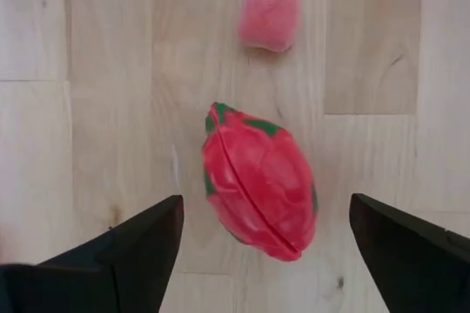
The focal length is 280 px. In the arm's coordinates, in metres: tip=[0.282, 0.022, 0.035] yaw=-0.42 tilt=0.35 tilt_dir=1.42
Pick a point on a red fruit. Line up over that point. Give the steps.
Red fruit: at (261, 195)
Going straight down, the gripper lands at: (266, 205)
Error right in the image ~ -0.003 m
Error up in the image ~ 0.003 m
Image right, in the arm's axes = (cos(yaw), sin(yaw)) = (cos(-0.42), sin(-0.42)) = (0.913, -0.408)
Image up, in the arm's axes = (-sin(yaw), cos(yaw)) = (0.408, 0.913)
Move = error right * image right + error up * image up = -0.003 * (0.913, -0.408) + 0.003 * (0.408, 0.913) = (-0.002, 0.004) m
New position = tip + move = (0.282, 0.022) + (-0.002, 0.004) = (0.280, 0.026) m
Distance to move = sqrt((-0.002)**2 + 0.004**2) = 0.004 m
Lined up before moving (within 0.02 m)? 0.004 < 0.02, so yes
